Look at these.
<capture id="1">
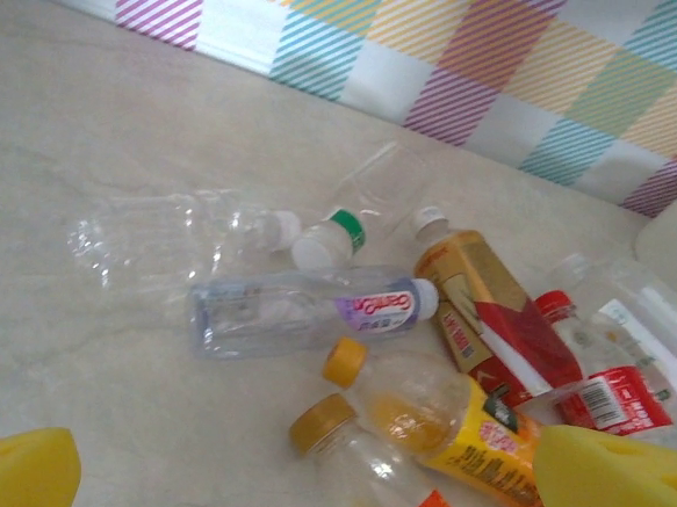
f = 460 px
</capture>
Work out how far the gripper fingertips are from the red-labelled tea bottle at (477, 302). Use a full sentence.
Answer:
The Euclidean distance from the gripper fingertips to the red-labelled tea bottle at (477, 302) is 0.274 m.
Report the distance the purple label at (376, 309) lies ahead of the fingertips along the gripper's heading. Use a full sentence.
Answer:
Moving straight along its axis, the tool tip reaches the level of the purple label at (376, 309) after 0.197 m.
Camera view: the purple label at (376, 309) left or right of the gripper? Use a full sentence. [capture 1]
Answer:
The side of the gripper that the purple label at (376, 309) is on is the right.
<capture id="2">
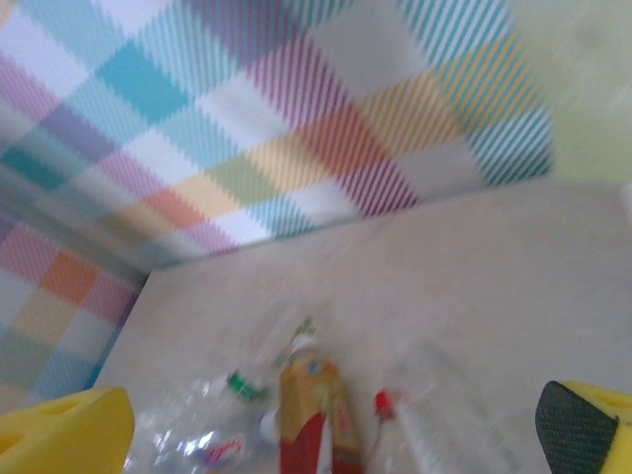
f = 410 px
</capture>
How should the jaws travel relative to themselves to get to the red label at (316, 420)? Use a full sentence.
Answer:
To bring the fingertips to the red label at (316, 420), the gripper must move 0.014 m to the left, 0.225 m down and 0.193 m forward.
